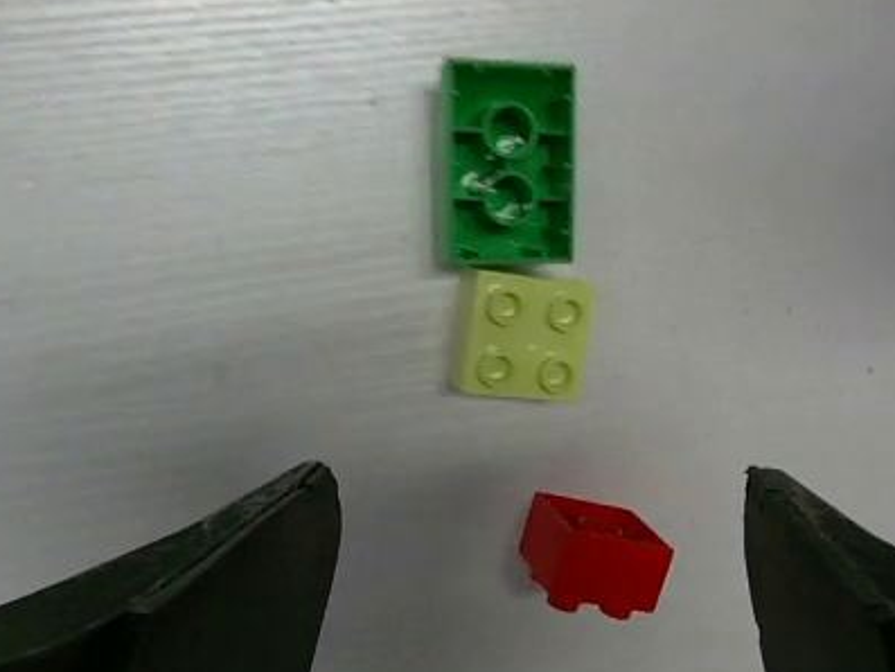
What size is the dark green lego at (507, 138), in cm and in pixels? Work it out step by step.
Physical span: about 4.8 cm
Edge pixels: (507, 62), (507, 264)
Apparent span = 264 - 62 = 202 px
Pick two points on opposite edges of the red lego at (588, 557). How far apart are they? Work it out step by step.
Physical span: about 4.2 cm
Edge pixels: (522, 544), (666, 574)
Apparent span = sqrt((666 - 522)^2 + (574 - 544)^2) = 147 px
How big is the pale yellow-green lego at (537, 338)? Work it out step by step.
Physical span: about 3.4 cm
Edge pixels: (457, 330), (587, 344)
Apparent span = sqrt((587 - 457)^2 + (344 - 330)^2) = 131 px
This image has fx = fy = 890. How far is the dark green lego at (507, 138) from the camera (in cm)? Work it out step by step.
Depth = focal length * physical span / apparent span = 890 * 4.8 / 202 = 21.1 cm
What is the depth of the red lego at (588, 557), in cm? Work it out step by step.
Depth = focal length * physical span / apparent span = 890 * 4.2 / 147 = 25.4 cm
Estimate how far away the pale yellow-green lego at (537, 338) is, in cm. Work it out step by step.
Depth = focal length * physical span / apparent span = 890 * 3.4 / 131 = 23.1 cm
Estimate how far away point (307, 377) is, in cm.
23.0
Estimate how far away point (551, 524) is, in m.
0.242
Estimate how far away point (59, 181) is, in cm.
20.3
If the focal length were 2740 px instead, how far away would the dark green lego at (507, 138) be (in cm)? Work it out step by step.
Depth = focal length * physical span / apparent span = 2740 * 4.8 / 202 = 65.1 cm
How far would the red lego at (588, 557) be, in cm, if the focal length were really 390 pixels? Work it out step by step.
Depth = focal length * physical span / apparent span = 390 * 4.2 / 147 = 11.1 cm
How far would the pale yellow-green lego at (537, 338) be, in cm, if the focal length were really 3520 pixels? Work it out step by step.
Depth = focal length * physical span / apparent span = 3520 * 3.4 / 131 = 91.4 cm
